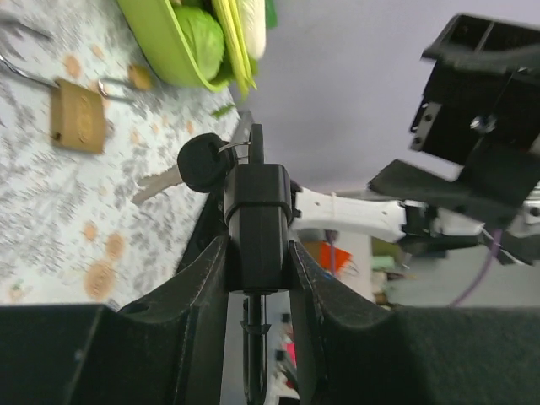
open gripper how much for the brass padlock @ x=78, y=113 (inches)? Answer: 2.0 inches.
For this image, determine the depth of the brass padlock @ x=78, y=113. Answer in inches. Answer: 12.7 inches.
